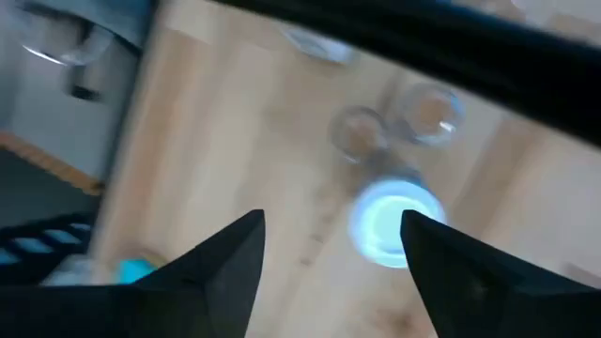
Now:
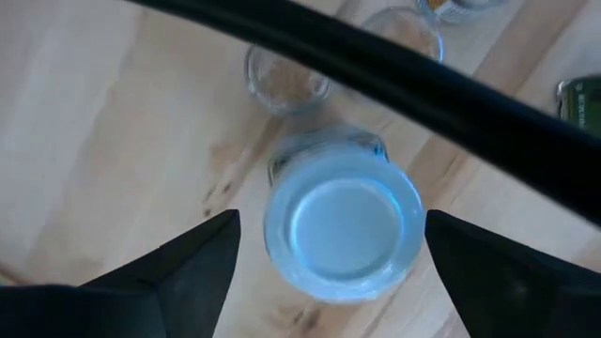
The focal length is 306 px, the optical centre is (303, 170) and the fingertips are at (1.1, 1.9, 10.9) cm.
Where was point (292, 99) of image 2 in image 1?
[363, 153]
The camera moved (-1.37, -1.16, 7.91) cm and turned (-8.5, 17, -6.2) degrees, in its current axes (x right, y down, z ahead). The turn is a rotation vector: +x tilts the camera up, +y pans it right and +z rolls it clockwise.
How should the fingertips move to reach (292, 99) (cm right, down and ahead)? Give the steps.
Match in image 1: (363, 153)
Lens distortion: small
With the camera's turn undone = (363, 153) rotated by (8.5, -17, 6.2) degrees = (276, 109)
Parallax in x = 276 − 292 = -16 px
Pixels from centre = 276 − 303 = -27 px
Depth = (focal length × move right − pixels from centre × move ahead) ÷ parallax = (306 × (-1.37) − (-27) × 7.91) ÷ (-16) = (-419.22 − (-213.57)) ÷ (-16) = -205.65 ÷ (-16) = 12.9 cm
Right of the camera = (x − centre x) × depth ÷ focal length = (292 − 303) × 12.9 ÷ 306 = -0.5 cm
Down from the camera = (y − centre y) × depth ÷ focal length = (99 − 170) × 12.9 ÷ 306 = -3.0 cm
Offset = (right, down, depth) − fingertips = (-0.5, -3.0, 12.9) − (1.1, 1.9, 10.9) = (-1.6, -4.9, 2.0) cm
If I closed now, would that point be between the fingertips? no
